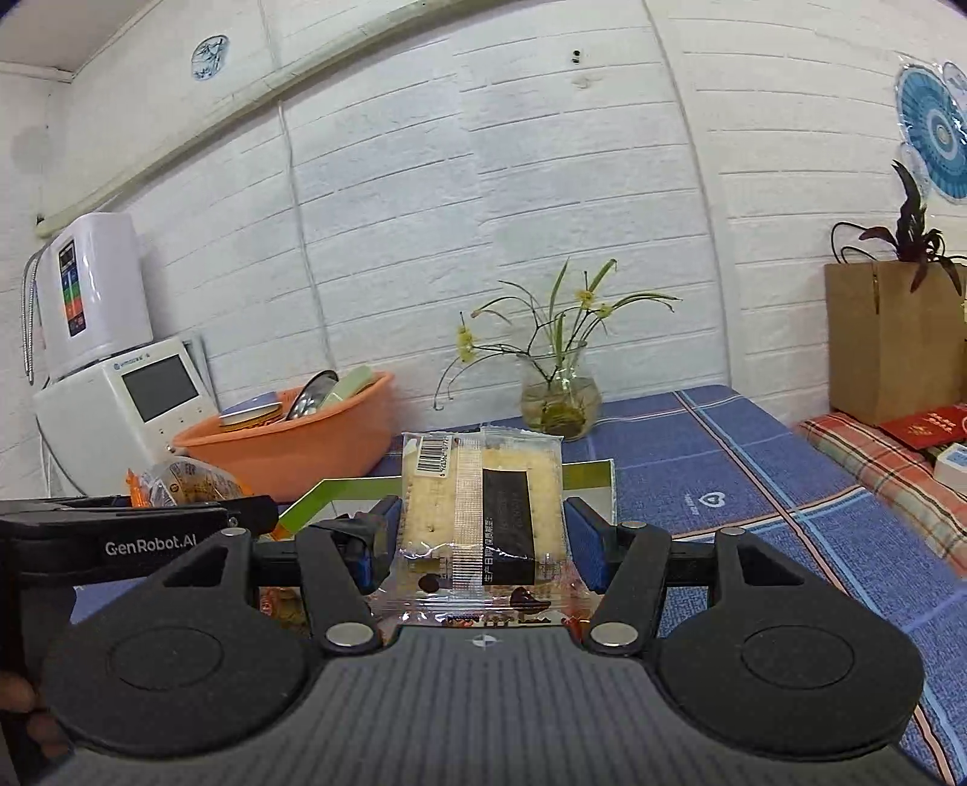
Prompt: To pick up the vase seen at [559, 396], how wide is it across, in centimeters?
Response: 10.7 centimeters

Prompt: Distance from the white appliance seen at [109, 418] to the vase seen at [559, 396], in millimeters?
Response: 761 millimeters

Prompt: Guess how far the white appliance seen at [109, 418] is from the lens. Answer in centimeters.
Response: 58.7 centimeters

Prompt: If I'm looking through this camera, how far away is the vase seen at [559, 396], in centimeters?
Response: 58.8 centimeters

